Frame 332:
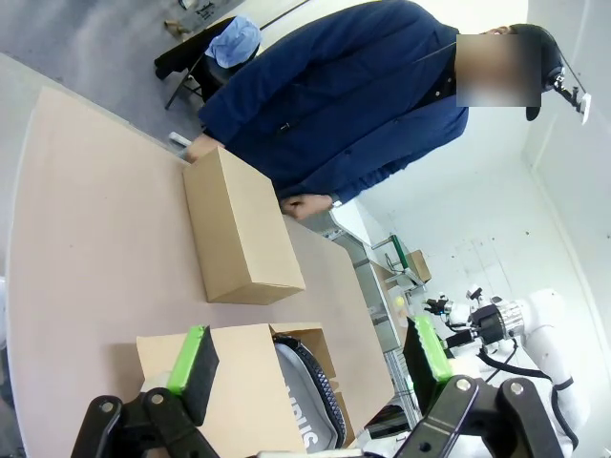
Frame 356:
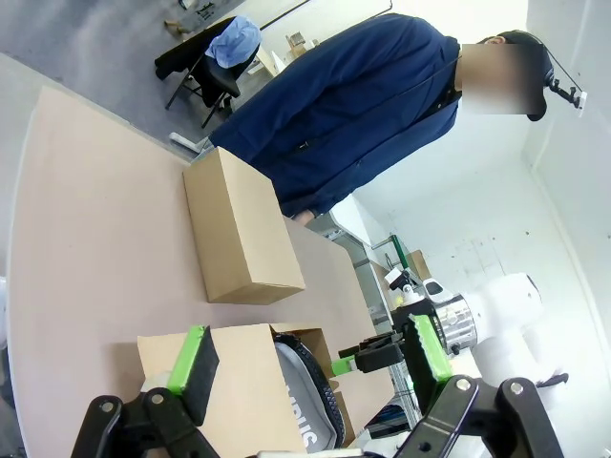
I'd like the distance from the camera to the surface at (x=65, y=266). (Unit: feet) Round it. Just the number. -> 1
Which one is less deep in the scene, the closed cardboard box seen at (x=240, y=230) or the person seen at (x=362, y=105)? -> closed cardboard box
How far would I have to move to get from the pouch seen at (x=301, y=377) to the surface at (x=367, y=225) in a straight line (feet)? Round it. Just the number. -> 6
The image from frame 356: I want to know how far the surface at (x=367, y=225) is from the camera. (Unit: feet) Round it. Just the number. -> 7
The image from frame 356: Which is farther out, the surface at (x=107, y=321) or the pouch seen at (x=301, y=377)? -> pouch seen at (x=301, y=377)
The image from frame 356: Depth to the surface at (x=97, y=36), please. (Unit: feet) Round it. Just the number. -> 5
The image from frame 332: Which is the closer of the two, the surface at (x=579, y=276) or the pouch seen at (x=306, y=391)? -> pouch seen at (x=306, y=391)
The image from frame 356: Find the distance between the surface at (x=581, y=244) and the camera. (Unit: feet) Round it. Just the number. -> 8
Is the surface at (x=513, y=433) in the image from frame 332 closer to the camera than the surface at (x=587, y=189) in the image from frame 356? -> yep
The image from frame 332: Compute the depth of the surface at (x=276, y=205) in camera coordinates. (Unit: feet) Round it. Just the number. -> 2
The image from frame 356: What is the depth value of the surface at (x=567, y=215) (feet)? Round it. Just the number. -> 9
